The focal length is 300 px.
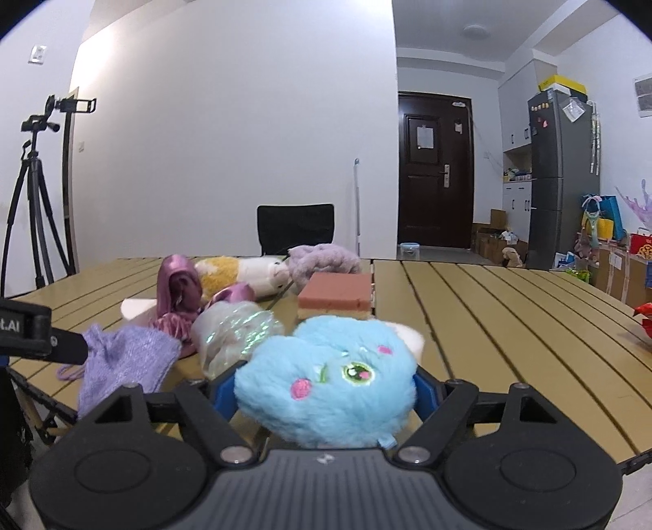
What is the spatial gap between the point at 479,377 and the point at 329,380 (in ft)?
0.506

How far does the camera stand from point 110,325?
290 millimetres

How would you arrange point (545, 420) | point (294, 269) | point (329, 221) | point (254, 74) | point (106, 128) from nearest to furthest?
point (545, 420) < point (294, 269) < point (329, 221) < point (254, 74) < point (106, 128)

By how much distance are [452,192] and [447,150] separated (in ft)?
1.908

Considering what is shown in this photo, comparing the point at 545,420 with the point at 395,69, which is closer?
the point at 545,420

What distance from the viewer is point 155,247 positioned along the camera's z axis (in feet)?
6.306

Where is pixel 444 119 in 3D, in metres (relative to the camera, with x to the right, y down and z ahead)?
(1.569, -2.345, 3.344)

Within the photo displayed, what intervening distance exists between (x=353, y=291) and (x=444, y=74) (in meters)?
4.430

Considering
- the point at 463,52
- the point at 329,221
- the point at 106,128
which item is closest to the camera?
the point at 329,221

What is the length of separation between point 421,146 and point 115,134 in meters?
3.498

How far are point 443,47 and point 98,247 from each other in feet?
14.877

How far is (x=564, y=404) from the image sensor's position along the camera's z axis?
0.155m

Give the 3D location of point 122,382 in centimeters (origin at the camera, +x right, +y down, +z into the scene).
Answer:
(-12.5, 5.3, 14.7)

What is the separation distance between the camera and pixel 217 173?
5.657ft

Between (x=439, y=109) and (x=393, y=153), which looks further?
(x=439, y=109)

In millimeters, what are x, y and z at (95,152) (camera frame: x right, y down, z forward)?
(-1947, -1189, 1759)

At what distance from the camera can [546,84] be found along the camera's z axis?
1792mm

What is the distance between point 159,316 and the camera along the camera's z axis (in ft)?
0.714

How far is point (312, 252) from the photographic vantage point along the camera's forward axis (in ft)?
1.249

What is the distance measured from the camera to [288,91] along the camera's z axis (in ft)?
5.010

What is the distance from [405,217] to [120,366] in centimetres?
398.2

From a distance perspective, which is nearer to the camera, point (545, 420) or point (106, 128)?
point (545, 420)

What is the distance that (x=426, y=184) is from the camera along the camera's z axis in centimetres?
365.0
